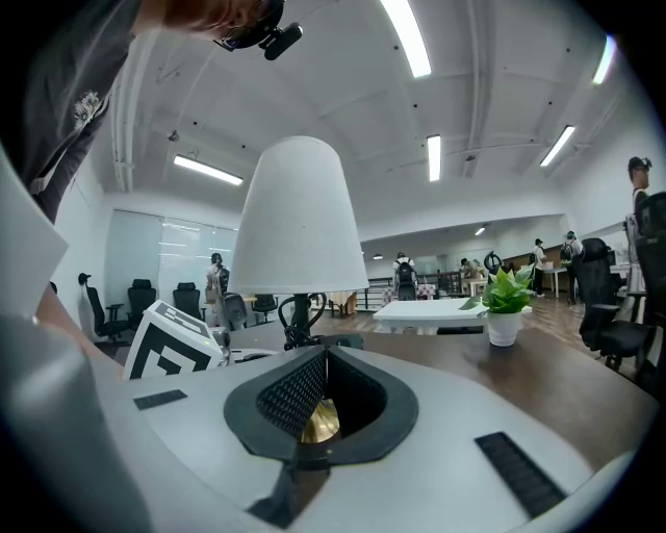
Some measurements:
Q1. When you look at this photo, can you tell me which of the two, the shade at x=301, y=225 or the spot at pixel x=215, y=148, is positioned farther away from the camera that took it?
A1. the spot at pixel x=215, y=148

Q2. Say the depth of the spot at pixel x=303, y=178.
A2. 137 mm

Q3. Along the viewing direction, how far away is the spot at pixel x=304, y=169?
A3. 140 mm

